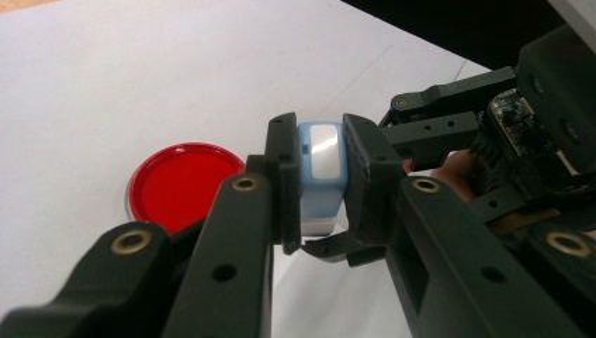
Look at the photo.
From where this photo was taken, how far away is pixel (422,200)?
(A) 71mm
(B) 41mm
A
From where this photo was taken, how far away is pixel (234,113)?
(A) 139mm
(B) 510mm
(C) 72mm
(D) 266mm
D
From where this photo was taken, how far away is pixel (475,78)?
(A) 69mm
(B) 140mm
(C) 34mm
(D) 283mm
B
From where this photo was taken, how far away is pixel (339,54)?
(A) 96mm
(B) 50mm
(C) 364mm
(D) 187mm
C
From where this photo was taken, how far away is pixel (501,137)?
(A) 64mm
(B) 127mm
B
